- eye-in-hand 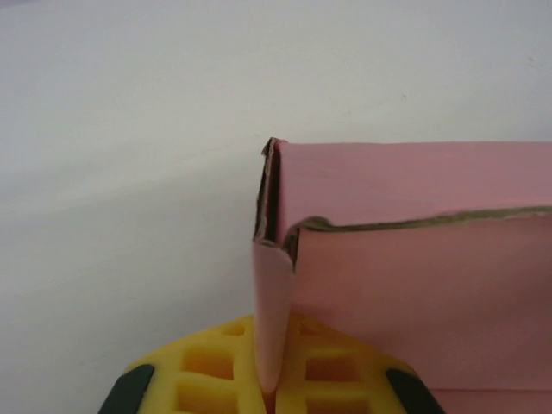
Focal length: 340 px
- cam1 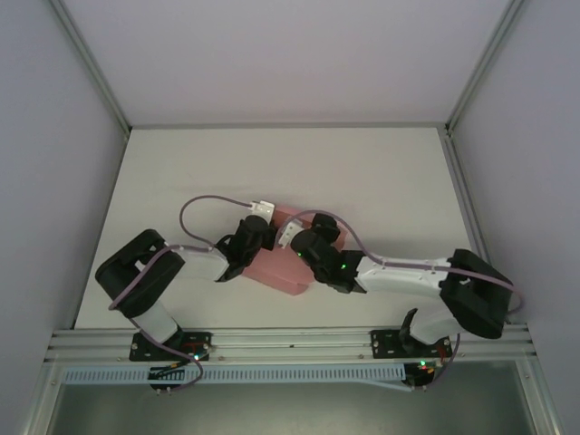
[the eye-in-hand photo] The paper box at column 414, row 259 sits 106 millimetres from the camera.
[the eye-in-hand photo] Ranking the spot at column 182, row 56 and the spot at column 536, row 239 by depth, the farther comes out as the spot at column 182, row 56.
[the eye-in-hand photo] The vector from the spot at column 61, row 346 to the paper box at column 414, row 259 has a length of 154 millimetres.
